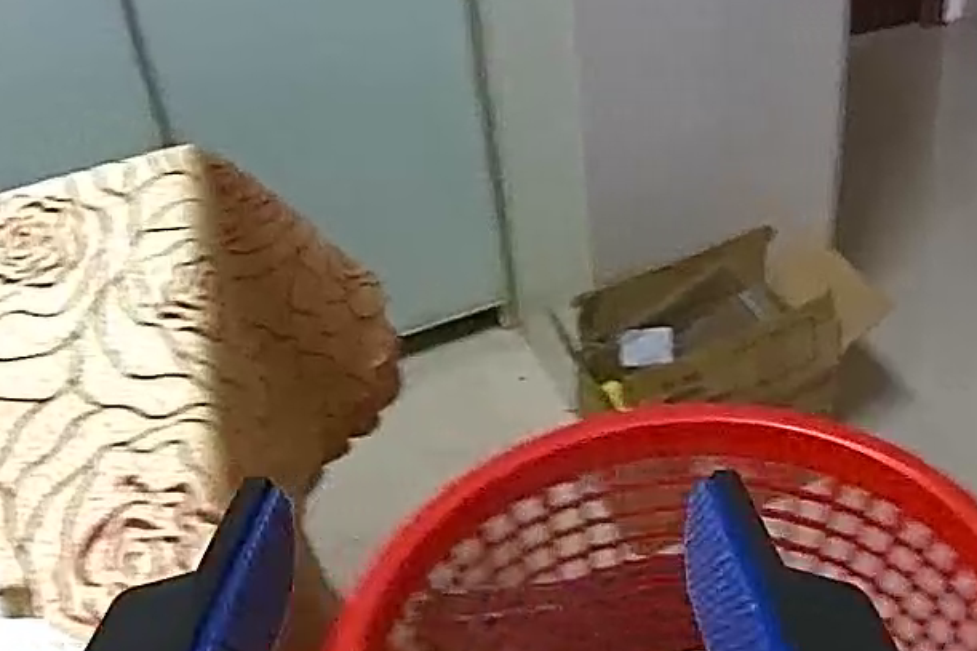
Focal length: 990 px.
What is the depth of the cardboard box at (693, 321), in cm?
108.0
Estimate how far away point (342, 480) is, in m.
1.222
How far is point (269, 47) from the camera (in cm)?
105.7
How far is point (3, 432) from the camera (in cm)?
33.5
